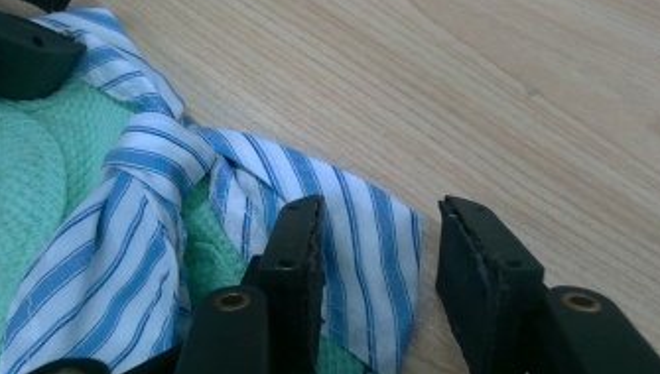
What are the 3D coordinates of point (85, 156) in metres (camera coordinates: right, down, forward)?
(-0.063, -0.008, 0.113)

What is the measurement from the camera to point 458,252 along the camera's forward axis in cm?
8.3

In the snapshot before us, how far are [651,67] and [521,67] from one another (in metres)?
0.038

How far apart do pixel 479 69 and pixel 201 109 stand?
0.280ft

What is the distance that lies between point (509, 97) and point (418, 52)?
0.031 metres

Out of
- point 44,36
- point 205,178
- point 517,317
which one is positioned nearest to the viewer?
point 517,317

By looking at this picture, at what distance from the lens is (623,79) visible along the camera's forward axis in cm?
12.5

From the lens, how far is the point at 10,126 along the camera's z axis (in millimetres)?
126

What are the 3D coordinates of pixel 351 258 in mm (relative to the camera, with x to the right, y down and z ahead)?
(5, 15, 91)

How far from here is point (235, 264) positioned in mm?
97

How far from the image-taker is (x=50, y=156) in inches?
4.85

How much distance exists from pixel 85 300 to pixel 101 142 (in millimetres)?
45

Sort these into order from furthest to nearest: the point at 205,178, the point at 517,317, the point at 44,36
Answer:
the point at 44,36
the point at 205,178
the point at 517,317

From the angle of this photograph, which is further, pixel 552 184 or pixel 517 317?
pixel 552 184

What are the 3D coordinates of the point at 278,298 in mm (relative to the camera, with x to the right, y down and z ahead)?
(-8, 18, 70)

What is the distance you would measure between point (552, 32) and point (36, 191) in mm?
158

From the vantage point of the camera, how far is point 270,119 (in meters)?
0.129

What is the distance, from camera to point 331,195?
0.312ft

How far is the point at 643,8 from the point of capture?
0.133 m

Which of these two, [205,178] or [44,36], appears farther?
[44,36]

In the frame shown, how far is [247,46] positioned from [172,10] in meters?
0.031

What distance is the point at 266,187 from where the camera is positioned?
10.0 cm
